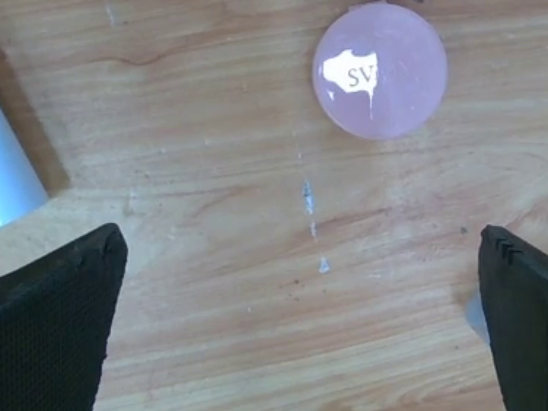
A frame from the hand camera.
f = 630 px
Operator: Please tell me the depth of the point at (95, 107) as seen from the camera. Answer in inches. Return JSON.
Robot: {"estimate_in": 10.6}
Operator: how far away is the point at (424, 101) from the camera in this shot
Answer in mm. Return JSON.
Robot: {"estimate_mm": 249}
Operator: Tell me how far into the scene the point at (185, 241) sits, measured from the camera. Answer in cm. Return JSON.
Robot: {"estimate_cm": 28.1}
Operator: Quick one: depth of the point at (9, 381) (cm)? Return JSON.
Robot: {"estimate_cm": 10.1}
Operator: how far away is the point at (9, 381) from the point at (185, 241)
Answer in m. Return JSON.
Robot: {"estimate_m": 0.181}
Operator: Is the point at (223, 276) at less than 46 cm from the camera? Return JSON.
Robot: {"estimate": true}
